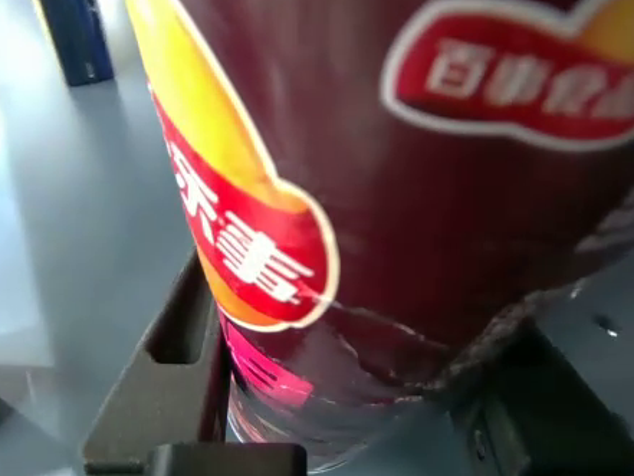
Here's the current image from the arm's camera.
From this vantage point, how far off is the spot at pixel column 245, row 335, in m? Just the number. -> 0.075
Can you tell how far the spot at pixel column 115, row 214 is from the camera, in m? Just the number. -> 0.279
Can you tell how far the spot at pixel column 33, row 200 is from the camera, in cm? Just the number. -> 27.9
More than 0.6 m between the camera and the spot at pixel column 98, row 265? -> No.
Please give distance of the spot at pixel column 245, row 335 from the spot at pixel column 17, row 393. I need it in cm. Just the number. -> 19.1
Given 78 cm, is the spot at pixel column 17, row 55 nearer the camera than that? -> Yes.
